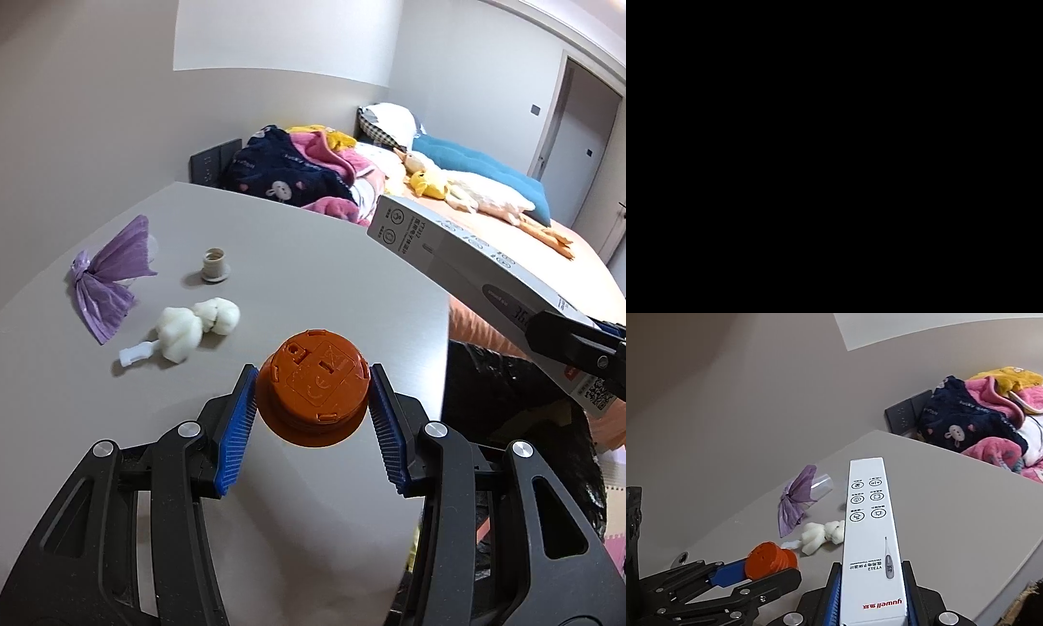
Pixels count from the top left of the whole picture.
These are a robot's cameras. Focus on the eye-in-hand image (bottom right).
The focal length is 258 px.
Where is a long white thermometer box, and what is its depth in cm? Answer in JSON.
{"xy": [869, 543], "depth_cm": 12.0}
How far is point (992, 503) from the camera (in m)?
0.315
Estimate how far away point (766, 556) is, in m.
0.184
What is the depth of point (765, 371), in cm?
44.8
